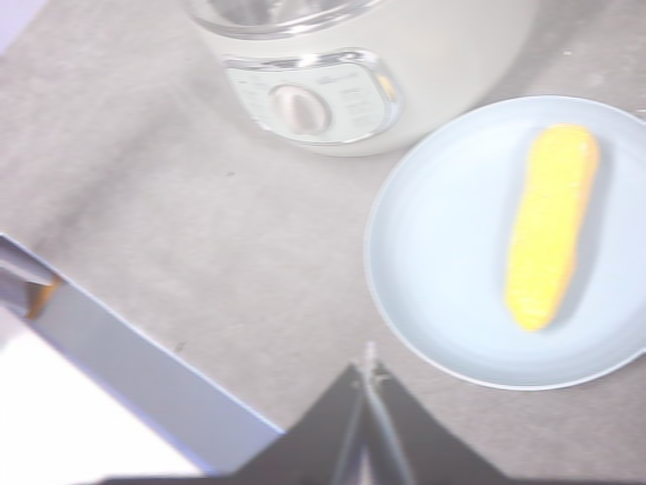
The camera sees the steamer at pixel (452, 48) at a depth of 0.332 meters.
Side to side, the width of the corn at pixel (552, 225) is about 0.036 meters.
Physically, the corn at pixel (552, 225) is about 0.130 meters in length.
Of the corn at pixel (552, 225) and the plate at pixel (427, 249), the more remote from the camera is the plate.
